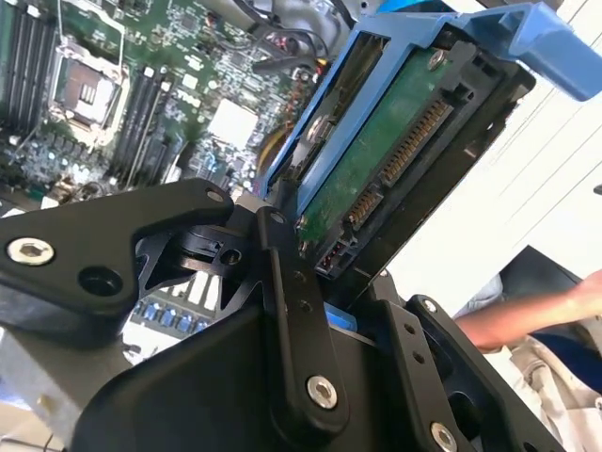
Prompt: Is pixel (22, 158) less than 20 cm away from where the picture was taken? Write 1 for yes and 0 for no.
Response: 0

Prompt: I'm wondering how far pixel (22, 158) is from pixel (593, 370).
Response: 121.2 cm.

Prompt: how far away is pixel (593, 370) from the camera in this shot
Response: 88.3 cm.

